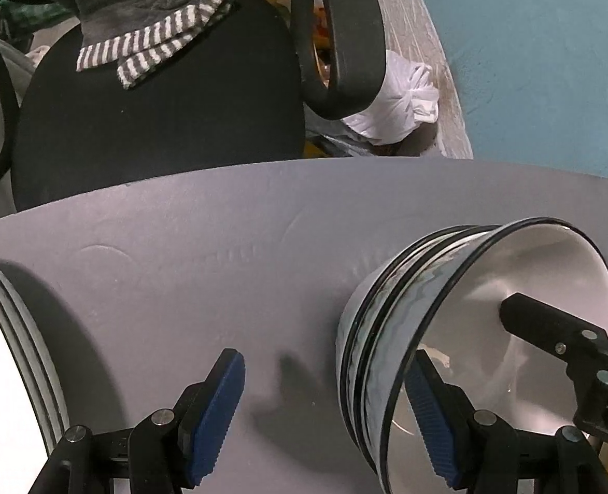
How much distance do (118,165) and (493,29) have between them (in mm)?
579

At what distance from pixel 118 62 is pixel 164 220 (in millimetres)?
380

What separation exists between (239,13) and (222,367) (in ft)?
1.58

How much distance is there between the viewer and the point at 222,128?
0.38 meters

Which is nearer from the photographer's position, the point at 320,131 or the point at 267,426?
the point at 267,426

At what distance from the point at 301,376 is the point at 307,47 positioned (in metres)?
0.41

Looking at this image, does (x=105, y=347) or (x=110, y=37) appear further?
(x=110, y=37)

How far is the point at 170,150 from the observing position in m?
0.37

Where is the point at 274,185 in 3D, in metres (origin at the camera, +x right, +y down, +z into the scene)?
(-0.015, -0.031, 0.159)

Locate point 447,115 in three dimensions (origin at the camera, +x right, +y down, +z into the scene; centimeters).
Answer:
(26.8, -25.6, 52.7)

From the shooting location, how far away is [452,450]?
6.0cm

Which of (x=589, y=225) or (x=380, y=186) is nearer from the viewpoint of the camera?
(x=380, y=186)

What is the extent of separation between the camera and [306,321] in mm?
160

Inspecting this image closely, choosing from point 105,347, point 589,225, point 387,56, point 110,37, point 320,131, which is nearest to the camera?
point 105,347

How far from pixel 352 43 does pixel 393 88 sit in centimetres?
32.2

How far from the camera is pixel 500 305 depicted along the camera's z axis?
121mm

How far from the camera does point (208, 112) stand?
375mm

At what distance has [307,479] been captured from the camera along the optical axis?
15.7 cm

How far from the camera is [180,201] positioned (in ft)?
0.50

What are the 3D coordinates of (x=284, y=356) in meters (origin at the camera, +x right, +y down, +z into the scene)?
(-0.010, 0.057, 0.157)

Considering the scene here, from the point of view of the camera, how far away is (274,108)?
0.38 m

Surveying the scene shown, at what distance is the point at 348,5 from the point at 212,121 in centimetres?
22.2

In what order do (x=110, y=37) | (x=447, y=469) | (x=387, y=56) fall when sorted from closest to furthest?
(x=447, y=469) → (x=110, y=37) → (x=387, y=56)
